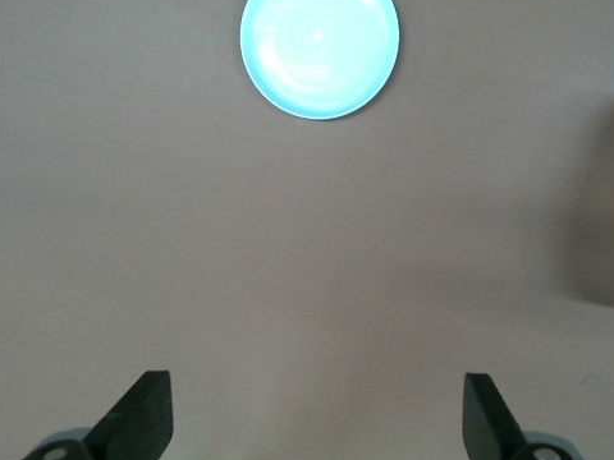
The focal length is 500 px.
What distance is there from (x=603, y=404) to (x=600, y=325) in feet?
0.366

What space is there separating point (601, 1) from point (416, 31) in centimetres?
21.2

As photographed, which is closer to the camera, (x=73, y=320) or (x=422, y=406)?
(x=422, y=406)

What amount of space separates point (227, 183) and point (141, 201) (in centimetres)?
11.7

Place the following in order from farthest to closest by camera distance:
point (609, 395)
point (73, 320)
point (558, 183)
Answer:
point (73, 320) > point (609, 395) > point (558, 183)

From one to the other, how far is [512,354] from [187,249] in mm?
445

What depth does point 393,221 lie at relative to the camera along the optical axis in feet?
2.018

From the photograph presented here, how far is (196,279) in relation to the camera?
2.200ft

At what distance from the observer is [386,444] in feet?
2.234

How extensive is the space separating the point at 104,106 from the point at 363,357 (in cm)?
46.3

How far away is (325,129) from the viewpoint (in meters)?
0.604

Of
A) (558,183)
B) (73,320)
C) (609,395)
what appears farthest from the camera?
(73,320)

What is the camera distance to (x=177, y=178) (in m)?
0.645

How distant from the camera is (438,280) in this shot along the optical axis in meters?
0.622

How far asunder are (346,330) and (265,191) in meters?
0.210

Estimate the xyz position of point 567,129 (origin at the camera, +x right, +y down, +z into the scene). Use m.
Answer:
(0.309, -0.119, 0.560)

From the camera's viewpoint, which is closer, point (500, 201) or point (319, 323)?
point (500, 201)

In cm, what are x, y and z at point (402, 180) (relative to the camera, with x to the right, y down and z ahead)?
(11.8, -6.1, 60.3)

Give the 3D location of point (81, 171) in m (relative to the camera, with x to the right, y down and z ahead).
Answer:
(-0.291, -0.076, 0.662)

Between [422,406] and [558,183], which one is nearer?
[558,183]

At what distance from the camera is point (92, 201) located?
669mm

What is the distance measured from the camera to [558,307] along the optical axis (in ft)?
1.990

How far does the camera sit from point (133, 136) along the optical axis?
64.2 cm
